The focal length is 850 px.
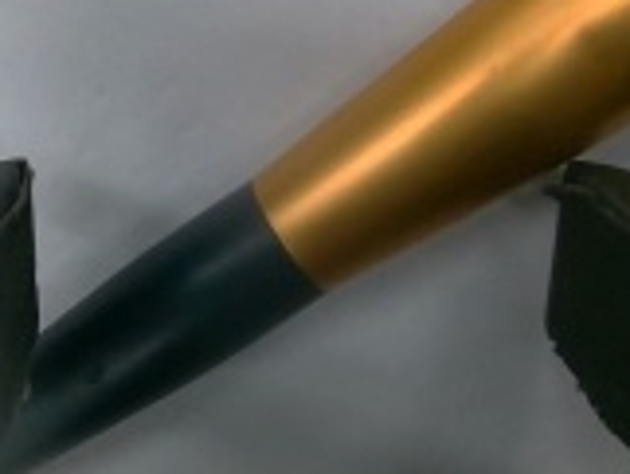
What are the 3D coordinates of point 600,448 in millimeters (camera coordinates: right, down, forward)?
(38, 28, 121)

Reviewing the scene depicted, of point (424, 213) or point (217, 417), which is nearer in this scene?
point (424, 213)

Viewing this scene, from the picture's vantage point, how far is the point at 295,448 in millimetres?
123

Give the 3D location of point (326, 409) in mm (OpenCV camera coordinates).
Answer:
(1, 24, 121)

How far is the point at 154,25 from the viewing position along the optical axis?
0.109 m

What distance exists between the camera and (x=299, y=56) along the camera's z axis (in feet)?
0.358

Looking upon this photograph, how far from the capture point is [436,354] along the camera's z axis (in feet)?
0.390

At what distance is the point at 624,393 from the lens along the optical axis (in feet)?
0.274

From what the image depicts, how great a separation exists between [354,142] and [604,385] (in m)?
0.036

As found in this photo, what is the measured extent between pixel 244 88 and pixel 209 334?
0.106 feet

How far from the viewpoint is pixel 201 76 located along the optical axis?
0.362 ft

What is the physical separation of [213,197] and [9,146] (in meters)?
0.029

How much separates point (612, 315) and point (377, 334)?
0.040m

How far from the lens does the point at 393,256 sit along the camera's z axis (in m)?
0.104

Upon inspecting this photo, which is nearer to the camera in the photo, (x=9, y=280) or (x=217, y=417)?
(x=9, y=280)

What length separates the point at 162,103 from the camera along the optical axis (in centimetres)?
11.1

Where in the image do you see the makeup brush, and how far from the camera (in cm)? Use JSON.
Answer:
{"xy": [448, 115], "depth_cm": 9.6}
